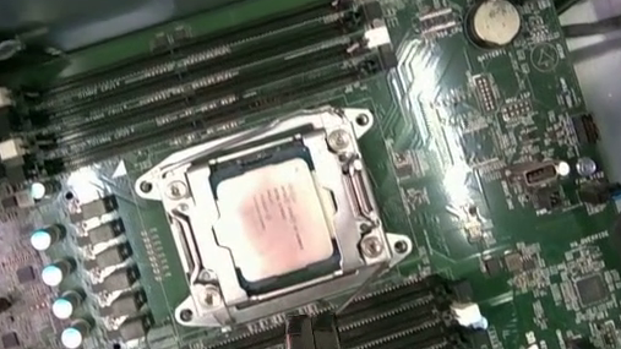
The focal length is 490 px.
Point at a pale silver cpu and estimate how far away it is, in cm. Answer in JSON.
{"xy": [272, 206], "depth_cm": 19.7}
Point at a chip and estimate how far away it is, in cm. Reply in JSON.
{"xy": [593, 292], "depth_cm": 21.0}
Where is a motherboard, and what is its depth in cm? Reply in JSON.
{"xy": [366, 143], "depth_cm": 20.7}
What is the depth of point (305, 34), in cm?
20.3
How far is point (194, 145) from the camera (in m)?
0.204
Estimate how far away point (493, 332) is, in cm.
20.8
